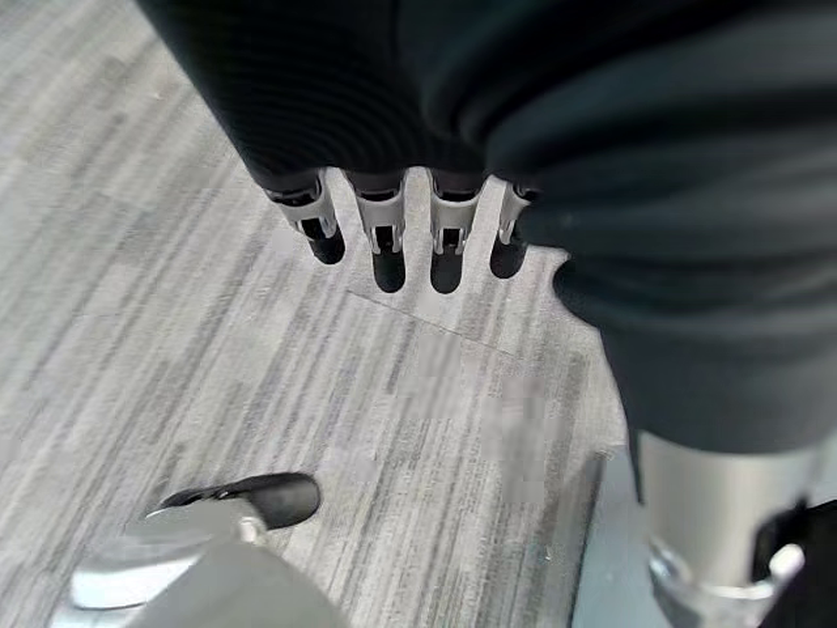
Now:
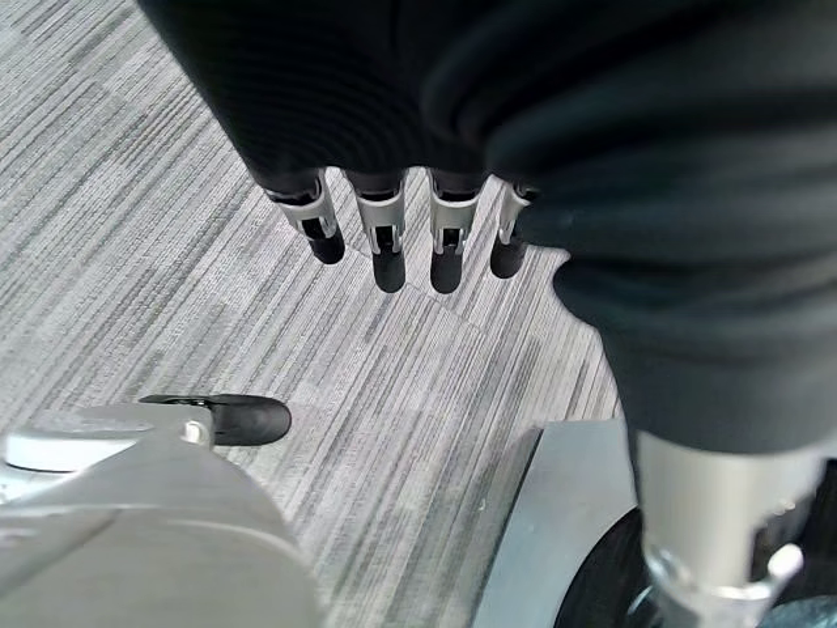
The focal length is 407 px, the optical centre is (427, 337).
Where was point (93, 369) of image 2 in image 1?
[120, 473]
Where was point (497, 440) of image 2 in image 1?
[553, 475]
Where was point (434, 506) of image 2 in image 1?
[493, 564]
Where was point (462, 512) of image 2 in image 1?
[526, 565]
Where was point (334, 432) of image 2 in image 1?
[370, 497]
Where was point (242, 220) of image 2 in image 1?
[245, 293]
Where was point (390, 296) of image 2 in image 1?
[407, 339]
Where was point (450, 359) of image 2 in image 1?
[484, 393]
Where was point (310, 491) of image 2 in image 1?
[352, 568]
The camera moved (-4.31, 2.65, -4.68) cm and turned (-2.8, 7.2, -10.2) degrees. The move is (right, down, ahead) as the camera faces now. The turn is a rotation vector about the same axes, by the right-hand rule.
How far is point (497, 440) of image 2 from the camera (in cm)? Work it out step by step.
Match in image 1: (553, 475)
Lens distortion: small
Without the rotation = (553, 475) rotated by (2.8, -7.2, 10.2) degrees = (474, 465)
Shift in y = 465 - 440 = 25 px
Pixels from centre = 465 - 337 = 128 px
Depth = (focal length * move down - pixels from centre * move ahead) / shift = (407 * 2.65 - 128 * (-4.68)) / 25 = (1078.55 - (-599.04)) / 25 = 1677.59 / 25 = 67.1 cm
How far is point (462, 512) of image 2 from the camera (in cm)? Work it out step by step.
Match in image 1: (526, 565)
Lens distortion: small
Without the rotation = (526, 565) rotated by (2.8, -7.2, 10.2) degrees = (433, 545)
Shift in y = 545 - 512 = 33 px
Pixels from centre = 545 - 337 = 208 px
Depth = (focal length * move down - pixels from centre * move ahead) / shift = (407 * 2.65 - 208 * (-4.68)) / 33 = (1078.55 - (-973.44)) / 33 = 2051.99 / 33 = 62.2 cm
